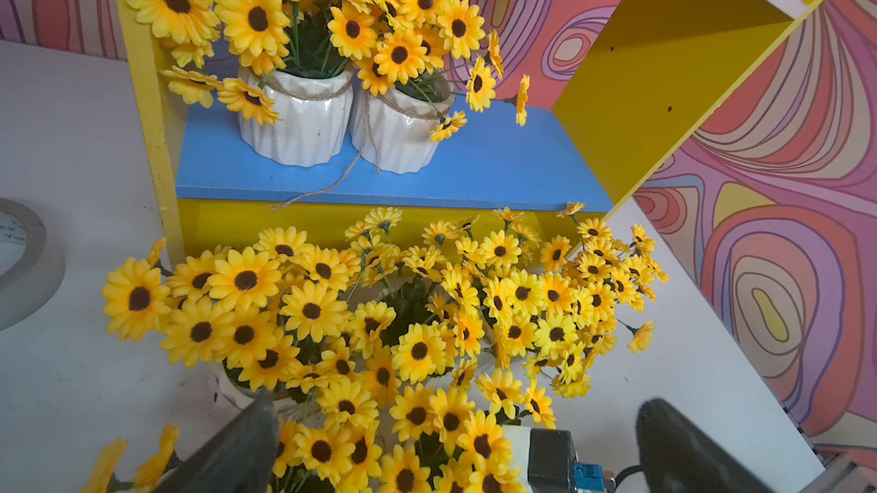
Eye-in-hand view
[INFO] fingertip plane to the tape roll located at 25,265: 17.5 centimeters
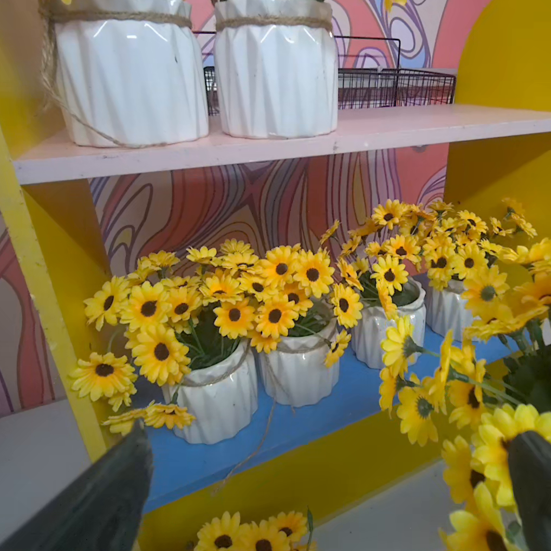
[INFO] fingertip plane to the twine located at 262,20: 19.9 centimeters
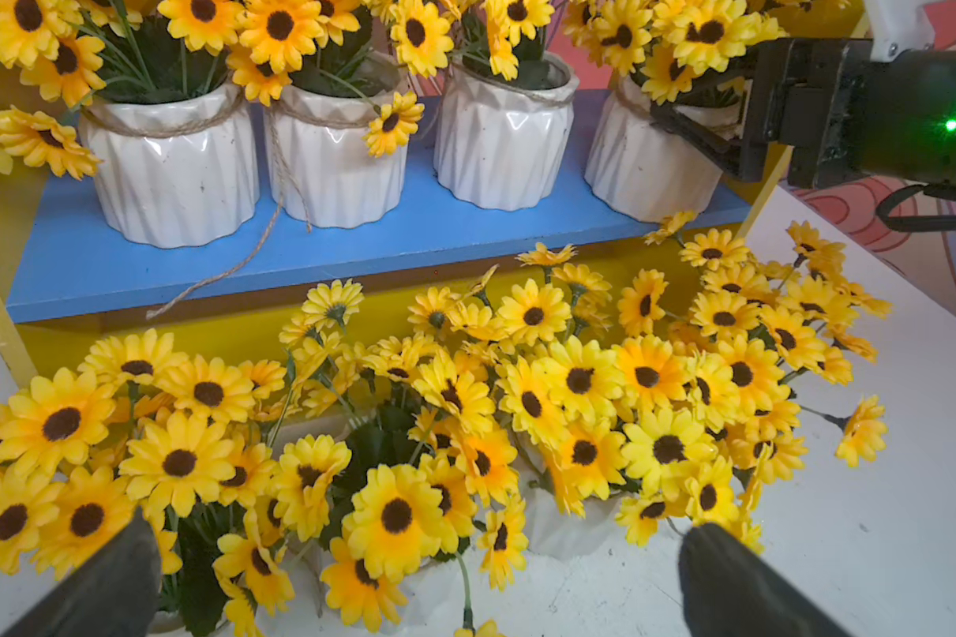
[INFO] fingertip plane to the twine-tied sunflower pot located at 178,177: 19.9 centimeters
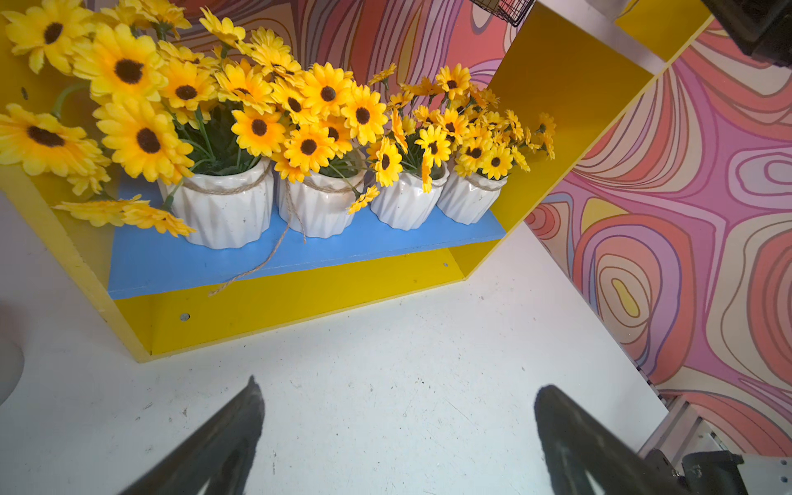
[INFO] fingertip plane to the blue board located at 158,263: 14.2 centimeters
